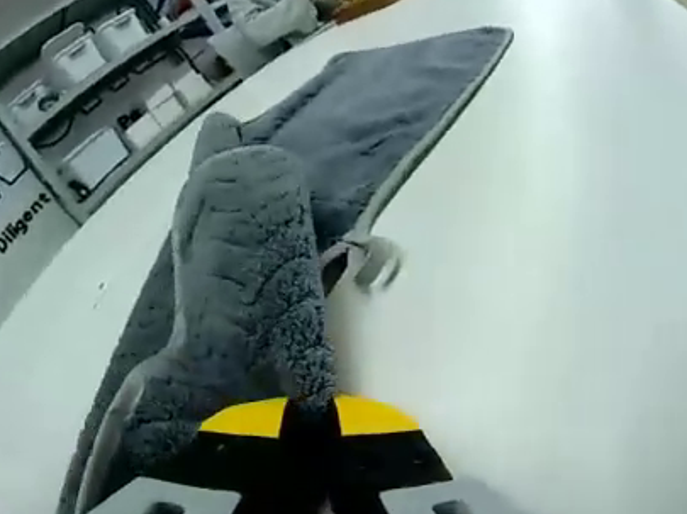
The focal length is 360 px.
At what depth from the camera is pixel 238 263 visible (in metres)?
0.152

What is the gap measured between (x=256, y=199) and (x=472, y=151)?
131 millimetres

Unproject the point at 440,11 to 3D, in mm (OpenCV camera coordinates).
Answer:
(203, -471, 564)

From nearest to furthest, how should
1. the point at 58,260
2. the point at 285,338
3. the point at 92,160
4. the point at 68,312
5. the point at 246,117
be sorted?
the point at 285,338 < the point at 68,312 < the point at 246,117 < the point at 58,260 < the point at 92,160

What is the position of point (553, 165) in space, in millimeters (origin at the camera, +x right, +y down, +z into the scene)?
(112, -46, 162)

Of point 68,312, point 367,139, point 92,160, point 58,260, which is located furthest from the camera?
point 92,160

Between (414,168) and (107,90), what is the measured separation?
9.104 feet

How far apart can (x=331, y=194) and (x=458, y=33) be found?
32.7 centimetres

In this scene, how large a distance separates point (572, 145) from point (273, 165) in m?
0.168

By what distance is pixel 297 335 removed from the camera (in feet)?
0.435

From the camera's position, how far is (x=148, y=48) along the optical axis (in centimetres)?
219.9

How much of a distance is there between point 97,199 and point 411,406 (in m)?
2.116

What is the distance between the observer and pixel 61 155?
72.16 inches

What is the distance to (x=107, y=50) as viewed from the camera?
4.955 feet

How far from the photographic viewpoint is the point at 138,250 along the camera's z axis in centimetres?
36.8

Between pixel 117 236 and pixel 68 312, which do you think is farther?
pixel 117 236

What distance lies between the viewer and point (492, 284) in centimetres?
13.7

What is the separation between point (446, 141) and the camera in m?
0.225

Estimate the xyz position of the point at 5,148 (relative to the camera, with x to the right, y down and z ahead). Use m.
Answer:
(-2.208, -0.699, 1.499)

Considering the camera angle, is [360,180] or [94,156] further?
[94,156]

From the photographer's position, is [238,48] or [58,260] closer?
[58,260]

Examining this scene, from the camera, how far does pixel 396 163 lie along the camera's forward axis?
221 mm

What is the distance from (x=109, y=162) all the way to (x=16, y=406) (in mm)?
2069
